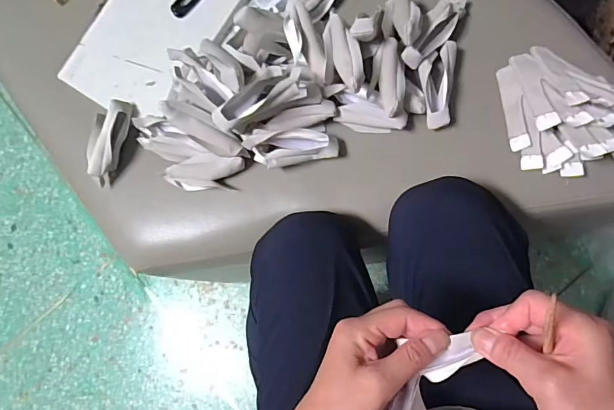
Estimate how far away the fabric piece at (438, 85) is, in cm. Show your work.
Endpoints: (447, 40), (438, 129)
True span ≈ 10.7 cm
Apparent span = √((447 − 438)² + (129 − 40)²) = 89 px
Focal length ≈ 420 px
Depth = focal length × true span ÷ apparent span = 420 × 10.7 ÷ 89 = 50.5 cm
